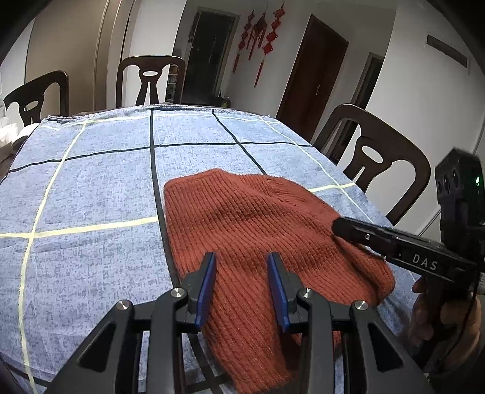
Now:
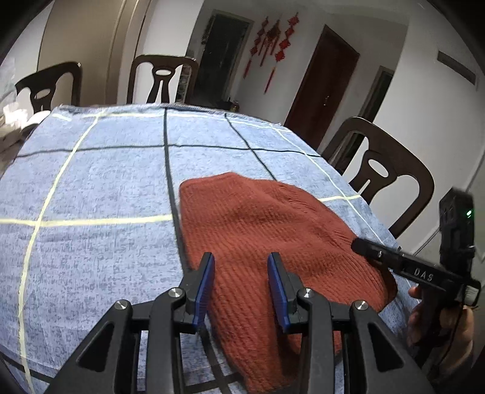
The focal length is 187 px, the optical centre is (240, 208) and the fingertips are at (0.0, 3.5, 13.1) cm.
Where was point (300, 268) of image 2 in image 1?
[288, 264]
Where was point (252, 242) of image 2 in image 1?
[238, 239]
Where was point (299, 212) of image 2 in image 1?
[287, 205]
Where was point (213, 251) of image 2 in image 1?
[197, 250]
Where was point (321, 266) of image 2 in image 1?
[311, 261]
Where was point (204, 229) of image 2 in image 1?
[189, 229]
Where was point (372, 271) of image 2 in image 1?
[368, 262]
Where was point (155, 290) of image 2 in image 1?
[143, 293]
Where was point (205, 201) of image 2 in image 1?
[189, 199]
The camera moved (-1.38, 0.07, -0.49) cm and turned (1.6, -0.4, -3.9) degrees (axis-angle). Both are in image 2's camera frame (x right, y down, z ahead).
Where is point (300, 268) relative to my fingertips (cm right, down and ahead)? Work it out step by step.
In image 1: (288, 264)
Lens distortion: too large to triangulate
Estimated depth ≈ 13.9 cm
Right of the camera ≈ 4.8 cm
Down from the camera ≈ 4.8 cm
Offset = (right, down, depth) - fingertips = (4.8, 4.8, 13.9) - (0.0, 3.5, 13.1) = (4.8, 1.3, 0.8) cm
Would the fingertips close on that exact spot? maybe
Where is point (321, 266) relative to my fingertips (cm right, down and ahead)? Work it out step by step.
In image 1: (311, 261)
Lens distortion: too large to triangulate
Estimated depth ≈ 14.5 cm
Right of the camera ≈ 7.0 cm
Down from the camera ≈ 5.0 cm
Offset = (right, down, depth) - fingertips = (7.0, 5.0, 14.5) - (0.0, 3.5, 13.1) = (7.0, 1.5, 1.4) cm
Would the fingertips close on that exact spot? no
